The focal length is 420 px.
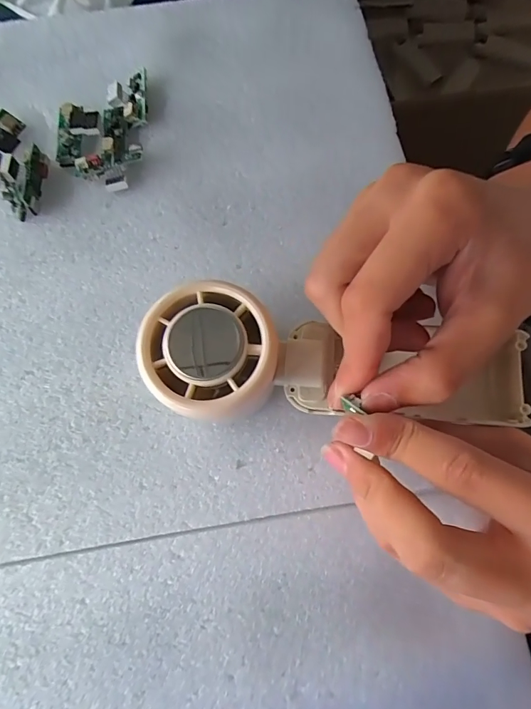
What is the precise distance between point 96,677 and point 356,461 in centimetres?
15.1

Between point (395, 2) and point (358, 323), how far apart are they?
34.15 inches

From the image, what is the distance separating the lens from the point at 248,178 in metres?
0.243

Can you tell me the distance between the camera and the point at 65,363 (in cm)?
21.8

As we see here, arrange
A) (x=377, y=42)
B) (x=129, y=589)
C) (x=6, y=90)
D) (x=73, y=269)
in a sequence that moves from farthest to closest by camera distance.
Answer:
1. (x=377, y=42)
2. (x=6, y=90)
3. (x=73, y=269)
4. (x=129, y=589)

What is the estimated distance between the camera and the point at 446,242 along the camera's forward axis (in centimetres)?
13.8

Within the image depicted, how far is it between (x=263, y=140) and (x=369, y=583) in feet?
0.806

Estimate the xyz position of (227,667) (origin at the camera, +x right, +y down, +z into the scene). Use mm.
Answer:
(-17, 139, 188)

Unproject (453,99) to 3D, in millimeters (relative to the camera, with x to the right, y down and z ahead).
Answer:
(191, -258, 421)

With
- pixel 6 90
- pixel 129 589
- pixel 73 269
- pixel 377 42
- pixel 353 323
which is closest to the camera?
pixel 353 323

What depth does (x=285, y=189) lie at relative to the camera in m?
0.243

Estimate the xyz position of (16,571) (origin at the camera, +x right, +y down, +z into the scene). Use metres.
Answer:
(-0.114, 0.099, 0.195)

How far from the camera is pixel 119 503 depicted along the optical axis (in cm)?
20.2

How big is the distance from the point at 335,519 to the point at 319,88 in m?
0.254

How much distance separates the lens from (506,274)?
0.499 feet

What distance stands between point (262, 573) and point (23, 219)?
22.7cm

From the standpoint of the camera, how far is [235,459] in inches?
8.18

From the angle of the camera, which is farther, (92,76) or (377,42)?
(377,42)

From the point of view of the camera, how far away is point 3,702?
0.184 meters

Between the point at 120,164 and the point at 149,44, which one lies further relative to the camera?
the point at 149,44

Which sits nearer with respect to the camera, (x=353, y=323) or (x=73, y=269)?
(x=353, y=323)

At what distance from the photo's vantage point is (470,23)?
0.726 m

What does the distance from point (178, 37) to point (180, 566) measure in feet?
1.030
